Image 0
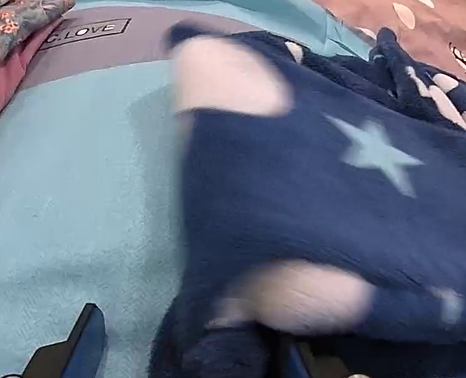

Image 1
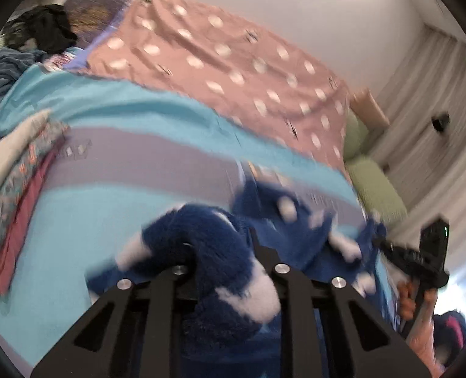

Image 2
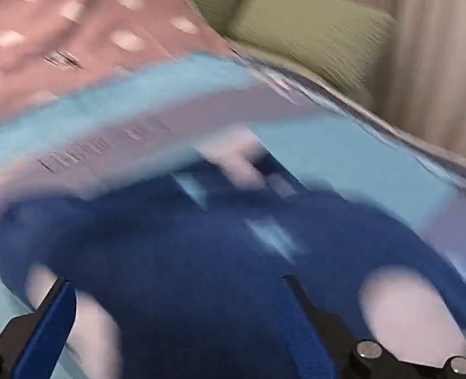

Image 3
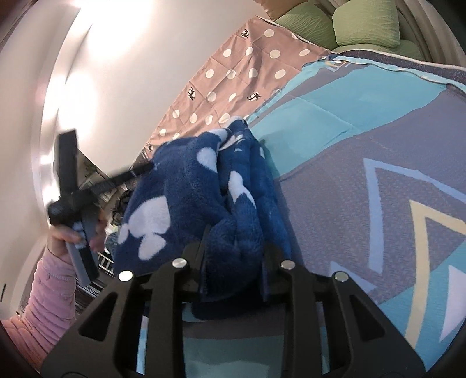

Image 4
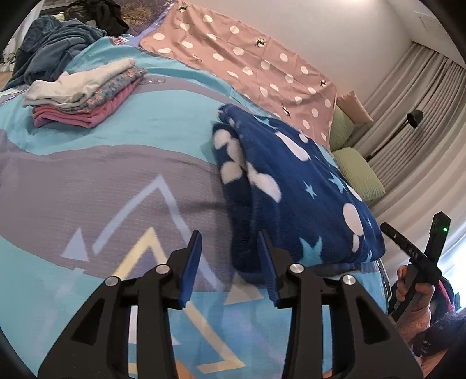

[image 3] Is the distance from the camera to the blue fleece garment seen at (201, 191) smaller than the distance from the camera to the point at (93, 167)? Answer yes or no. Yes
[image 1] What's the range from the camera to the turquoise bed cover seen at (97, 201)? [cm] 17.7 centimetres
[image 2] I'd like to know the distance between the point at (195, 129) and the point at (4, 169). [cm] 24.6 centimetres
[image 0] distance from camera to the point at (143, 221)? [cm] 14.7 centimetres
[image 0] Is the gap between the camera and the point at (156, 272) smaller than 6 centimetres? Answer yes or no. No
